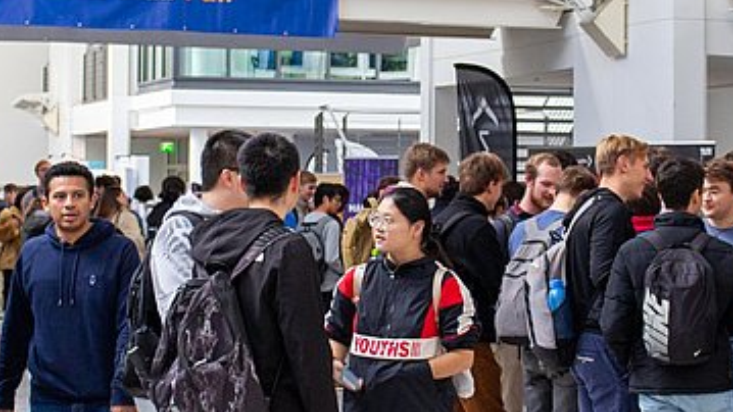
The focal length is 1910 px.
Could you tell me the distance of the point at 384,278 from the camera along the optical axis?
6.76 metres

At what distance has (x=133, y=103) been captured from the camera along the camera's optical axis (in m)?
44.2

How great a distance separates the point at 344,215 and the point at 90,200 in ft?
34.4

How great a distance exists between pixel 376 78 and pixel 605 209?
119ft

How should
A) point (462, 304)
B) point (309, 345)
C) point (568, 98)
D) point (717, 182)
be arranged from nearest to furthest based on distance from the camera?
point (309, 345), point (462, 304), point (717, 182), point (568, 98)

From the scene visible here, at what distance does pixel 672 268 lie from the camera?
736cm

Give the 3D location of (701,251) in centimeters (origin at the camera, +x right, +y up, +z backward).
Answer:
(131, -18, -744)

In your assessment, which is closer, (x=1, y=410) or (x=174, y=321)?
(x=174, y=321)

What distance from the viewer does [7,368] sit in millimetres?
6964

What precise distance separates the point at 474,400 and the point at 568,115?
16.2 m

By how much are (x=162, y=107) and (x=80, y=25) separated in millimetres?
24228

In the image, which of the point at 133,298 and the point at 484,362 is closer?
the point at 133,298

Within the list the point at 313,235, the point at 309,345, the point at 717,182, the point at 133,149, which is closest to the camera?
the point at 309,345

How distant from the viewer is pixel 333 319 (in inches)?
271

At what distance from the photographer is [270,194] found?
225 inches

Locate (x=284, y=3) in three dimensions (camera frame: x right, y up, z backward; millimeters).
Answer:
(-782, 1945, -18388)

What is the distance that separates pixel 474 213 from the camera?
911cm

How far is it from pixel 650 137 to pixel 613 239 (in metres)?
10.2

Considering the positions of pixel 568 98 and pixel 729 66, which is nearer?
pixel 729 66

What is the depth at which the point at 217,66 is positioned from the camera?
138 feet

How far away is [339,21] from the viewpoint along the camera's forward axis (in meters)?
19.0

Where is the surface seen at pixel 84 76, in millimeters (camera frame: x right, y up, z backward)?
(-7056, 3244, -48068)

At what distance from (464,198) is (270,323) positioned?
12.1ft
